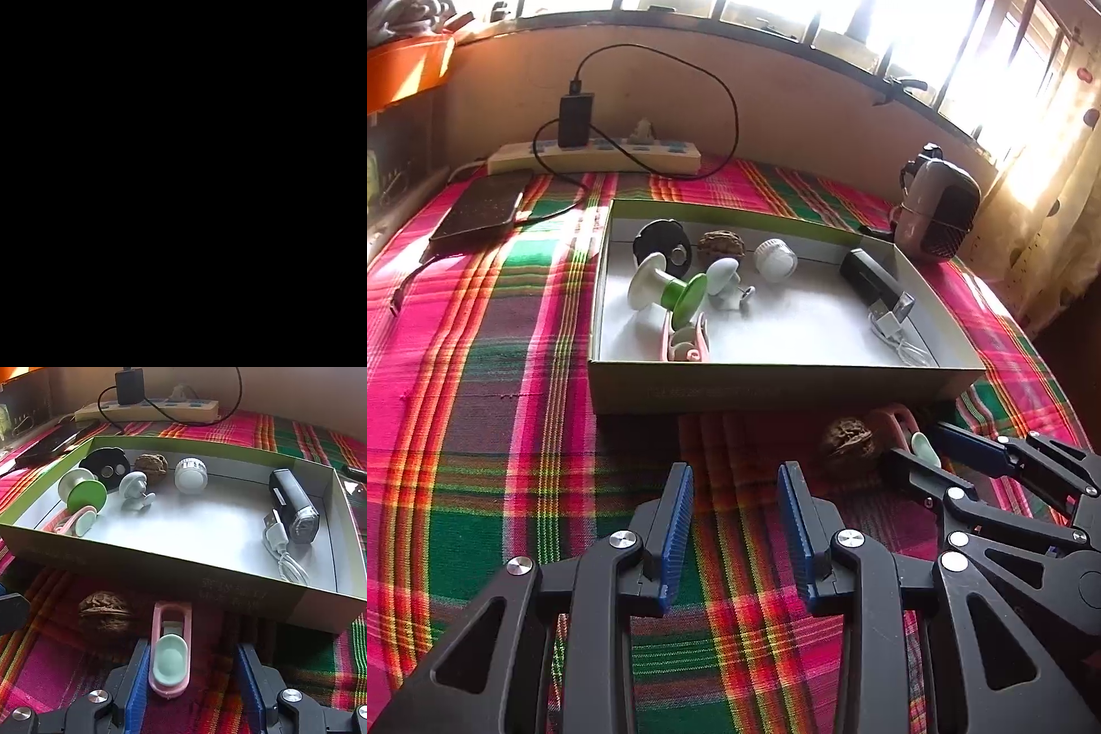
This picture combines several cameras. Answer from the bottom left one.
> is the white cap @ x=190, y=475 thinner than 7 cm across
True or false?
True
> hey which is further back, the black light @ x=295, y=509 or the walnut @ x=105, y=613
The black light
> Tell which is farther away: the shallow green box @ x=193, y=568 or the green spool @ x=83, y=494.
The green spool
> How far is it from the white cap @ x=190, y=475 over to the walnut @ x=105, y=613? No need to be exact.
14 cm
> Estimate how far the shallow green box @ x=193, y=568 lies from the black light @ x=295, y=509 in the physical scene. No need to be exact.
9 cm
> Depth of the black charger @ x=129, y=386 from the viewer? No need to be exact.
35 cm
